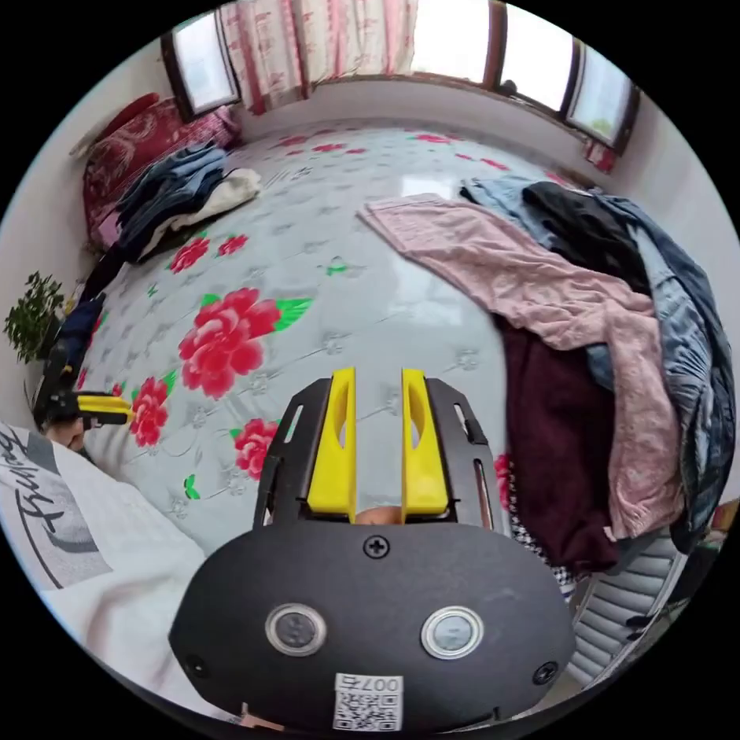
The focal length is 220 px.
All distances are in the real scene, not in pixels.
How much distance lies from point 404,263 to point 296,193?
1.423 ft

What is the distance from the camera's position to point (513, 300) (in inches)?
12.39

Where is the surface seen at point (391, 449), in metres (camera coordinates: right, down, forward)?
(0.026, 0.096, 0.256)

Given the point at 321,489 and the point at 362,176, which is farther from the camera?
the point at 362,176

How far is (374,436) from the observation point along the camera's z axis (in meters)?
0.261

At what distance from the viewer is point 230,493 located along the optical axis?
0.231m

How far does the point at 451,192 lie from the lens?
0.479 meters

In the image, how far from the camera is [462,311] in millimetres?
327

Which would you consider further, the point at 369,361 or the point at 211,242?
the point at 211,242

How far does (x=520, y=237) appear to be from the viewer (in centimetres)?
34.5

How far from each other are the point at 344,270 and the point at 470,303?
0.220m

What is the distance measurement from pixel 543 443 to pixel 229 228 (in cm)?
80.2

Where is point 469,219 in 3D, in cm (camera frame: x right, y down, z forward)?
(21.3, -32.0, 38.3)

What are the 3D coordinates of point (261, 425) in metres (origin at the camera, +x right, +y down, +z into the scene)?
(-0.144, 0.072, 0.267)

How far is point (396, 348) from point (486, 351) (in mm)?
136

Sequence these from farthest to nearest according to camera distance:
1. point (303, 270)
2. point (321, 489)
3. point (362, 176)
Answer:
point (362, 176)
point (303, 270)
point (321, 489)

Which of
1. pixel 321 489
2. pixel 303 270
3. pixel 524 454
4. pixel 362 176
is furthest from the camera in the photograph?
pixel 362 176

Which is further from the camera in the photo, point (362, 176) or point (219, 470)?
point (362, 176)

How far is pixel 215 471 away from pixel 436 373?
13.22 inches

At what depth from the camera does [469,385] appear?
28.5cm

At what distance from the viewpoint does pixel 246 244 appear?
0.417m

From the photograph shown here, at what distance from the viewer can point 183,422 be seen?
267mm

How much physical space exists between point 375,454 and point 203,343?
0.338m
